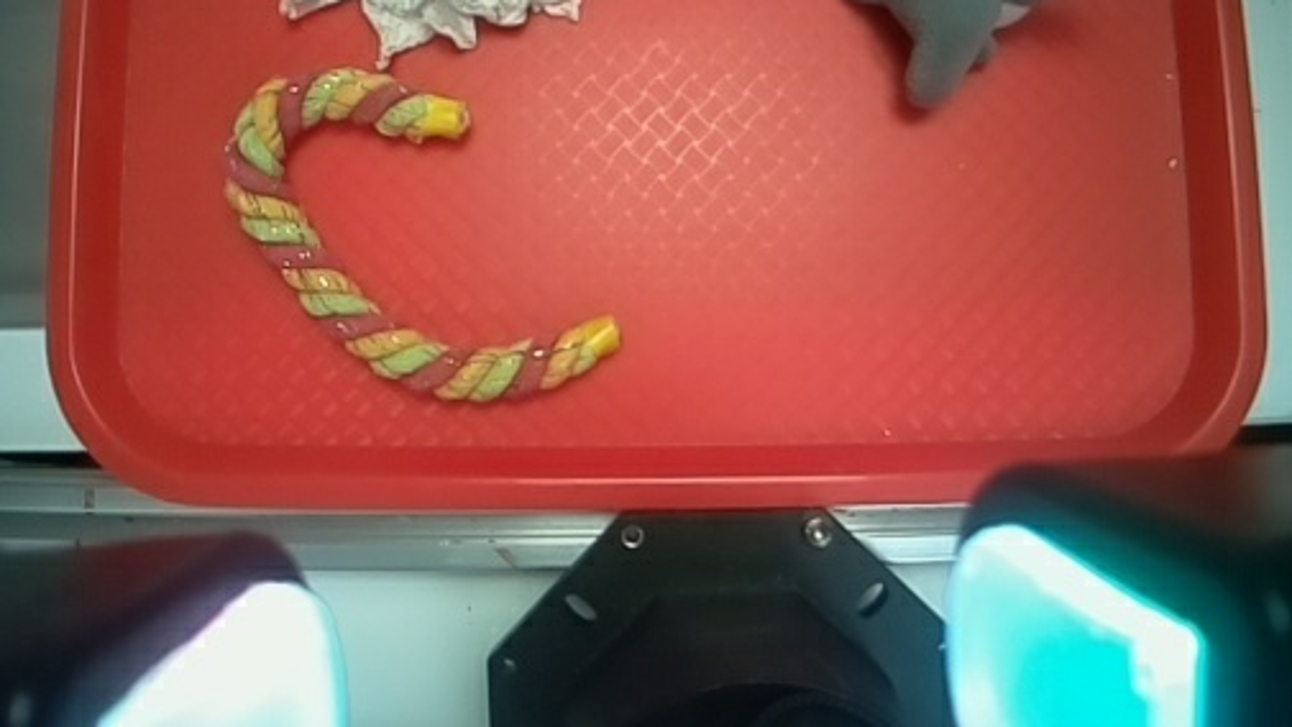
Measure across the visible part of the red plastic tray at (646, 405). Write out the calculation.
True size ≈ 42.4 cm
Edge pixels: (60, 87), (1244, 87)
Apparent size = 1244 - 60 = 1184 px
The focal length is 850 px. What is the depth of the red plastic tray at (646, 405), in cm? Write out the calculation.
Distance from the camera = focal length × true size / apparent size = 850 × 42.4 / 1184 = 30.4 cm
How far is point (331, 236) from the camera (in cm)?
29.9
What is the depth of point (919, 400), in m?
0.299
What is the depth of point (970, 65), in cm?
28.2
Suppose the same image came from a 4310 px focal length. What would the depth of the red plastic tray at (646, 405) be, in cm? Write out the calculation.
Distance from the camera = focal length × true size / apparent size = 4310 × 42.4 / 1184 = 154.3 cm
